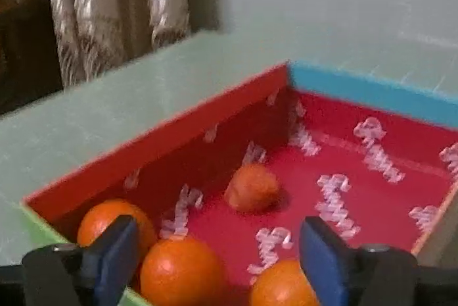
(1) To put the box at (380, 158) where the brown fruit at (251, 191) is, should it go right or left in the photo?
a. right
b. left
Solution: b
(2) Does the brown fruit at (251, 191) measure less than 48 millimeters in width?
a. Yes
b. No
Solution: a
